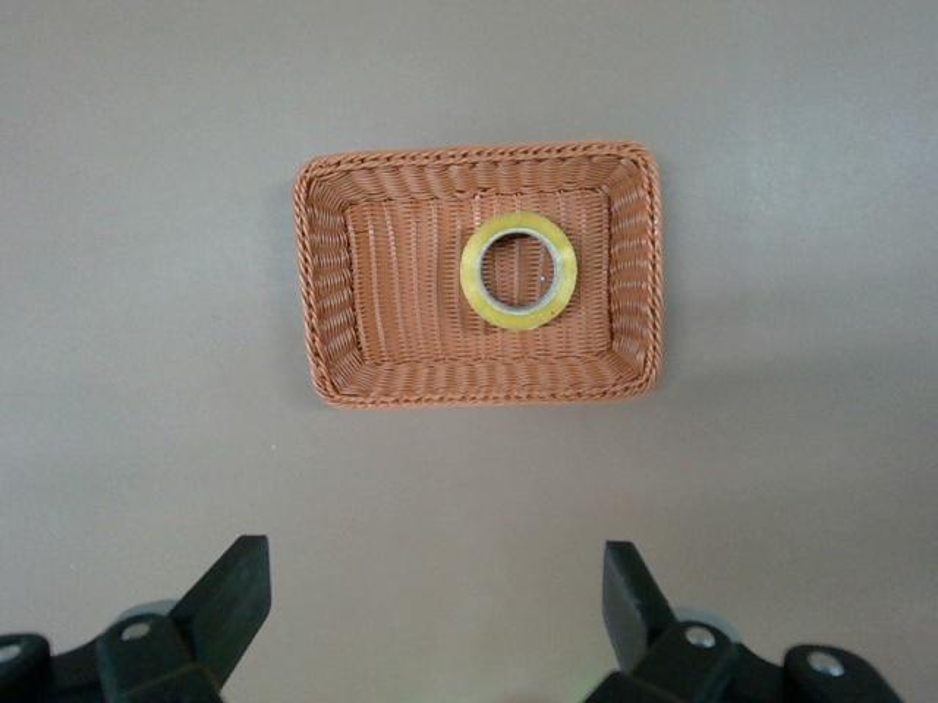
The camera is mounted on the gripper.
[request] State the gripper-frame displacement from the fingertips to the tape at (516, 223). I need it in millimetres. Use a full sentence.
[reply] To bring the fingertips to the tape at (516, 223), the gripper must move 51 millimetres right, 157 millimetres up and 398 millimetres forward.
